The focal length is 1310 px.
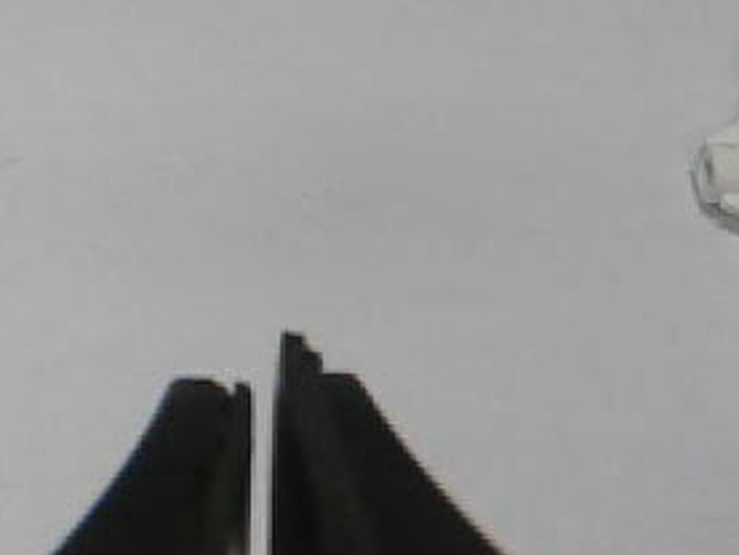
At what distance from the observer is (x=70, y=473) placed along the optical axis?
334 mm

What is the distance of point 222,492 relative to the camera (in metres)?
0.092

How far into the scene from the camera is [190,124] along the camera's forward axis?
0.397 metres

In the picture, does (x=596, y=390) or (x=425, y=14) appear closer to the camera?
(x=596, y=390)

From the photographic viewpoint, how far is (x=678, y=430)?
14.37 inches

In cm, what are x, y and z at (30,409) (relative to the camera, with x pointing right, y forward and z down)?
(-8.8, 34.1, 3.4)

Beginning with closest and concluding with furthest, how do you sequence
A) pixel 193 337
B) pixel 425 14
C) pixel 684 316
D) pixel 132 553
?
pixel 132 553 < pixel 193 337 < pixel 684 316 < pixel 425 14

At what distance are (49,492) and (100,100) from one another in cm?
12.7

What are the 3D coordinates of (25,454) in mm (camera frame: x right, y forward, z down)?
(-88, 334, 45)

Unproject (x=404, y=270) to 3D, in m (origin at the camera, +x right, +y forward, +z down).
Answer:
(0.010, 0.380, -0.002)

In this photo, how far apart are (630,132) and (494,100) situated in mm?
43

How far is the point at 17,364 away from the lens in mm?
347

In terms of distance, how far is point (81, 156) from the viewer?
1.265 feet

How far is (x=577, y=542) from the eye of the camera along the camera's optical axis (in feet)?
1.127

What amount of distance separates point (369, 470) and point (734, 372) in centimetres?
30.1

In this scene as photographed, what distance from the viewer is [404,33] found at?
429 mm

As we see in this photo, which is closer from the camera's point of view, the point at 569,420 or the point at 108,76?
the point at 569,420

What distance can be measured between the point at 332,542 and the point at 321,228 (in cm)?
30.1

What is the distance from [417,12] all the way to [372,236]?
0.304 feet

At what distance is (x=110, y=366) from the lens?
351 millimetres

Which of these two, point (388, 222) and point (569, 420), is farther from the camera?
point (388, 222)

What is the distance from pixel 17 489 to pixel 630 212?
7.71 inches

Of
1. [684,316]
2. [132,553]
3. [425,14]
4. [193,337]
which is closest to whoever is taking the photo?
[132,553]
